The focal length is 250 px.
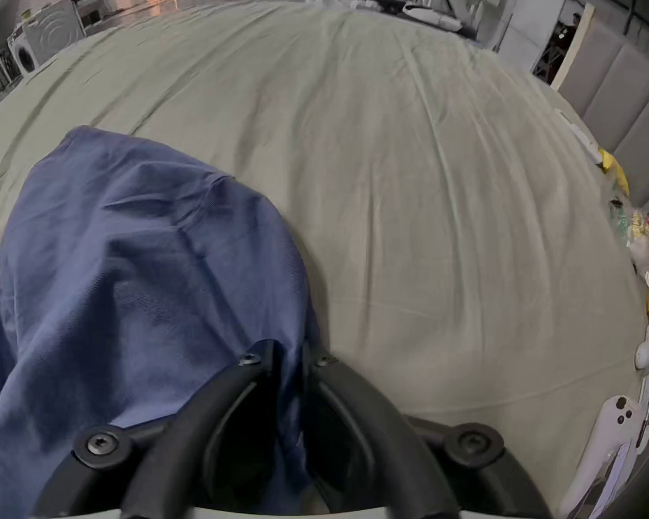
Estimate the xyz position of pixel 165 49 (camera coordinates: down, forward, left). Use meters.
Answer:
(-0.289, 0.206, 0.209)

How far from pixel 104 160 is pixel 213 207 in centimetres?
10.5

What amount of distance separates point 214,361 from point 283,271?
0.050 meters

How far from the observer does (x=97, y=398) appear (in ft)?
0.240

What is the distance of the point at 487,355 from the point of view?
113 mm

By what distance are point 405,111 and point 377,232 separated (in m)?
0.129

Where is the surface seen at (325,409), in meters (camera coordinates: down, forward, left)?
(0.049, 0.073, -0.002)

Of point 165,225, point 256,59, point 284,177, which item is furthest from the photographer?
point 256,59

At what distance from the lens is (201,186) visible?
0.388ft

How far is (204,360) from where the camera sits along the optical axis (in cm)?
9.3

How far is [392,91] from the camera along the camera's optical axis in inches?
7.63

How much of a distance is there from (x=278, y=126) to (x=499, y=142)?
0.213 meters

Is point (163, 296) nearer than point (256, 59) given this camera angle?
Yes

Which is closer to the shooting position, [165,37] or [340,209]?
[340,209]

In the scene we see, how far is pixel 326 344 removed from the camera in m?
0.106

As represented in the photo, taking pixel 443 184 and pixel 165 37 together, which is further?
pixel 165 37

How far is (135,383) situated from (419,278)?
15.1 centimetres

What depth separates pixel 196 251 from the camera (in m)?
0.111

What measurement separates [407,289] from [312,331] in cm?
5.2

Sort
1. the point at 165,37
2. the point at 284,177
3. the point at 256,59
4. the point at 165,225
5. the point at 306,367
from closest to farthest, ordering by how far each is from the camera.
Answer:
the point at 306,367
the point at 165,225
the point at 284,177
the point at 256,59
the point at 165,37

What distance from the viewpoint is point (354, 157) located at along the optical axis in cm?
15.0

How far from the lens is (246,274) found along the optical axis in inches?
4.35

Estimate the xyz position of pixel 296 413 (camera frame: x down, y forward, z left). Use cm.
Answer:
(6.3, 8.9, 0.9)
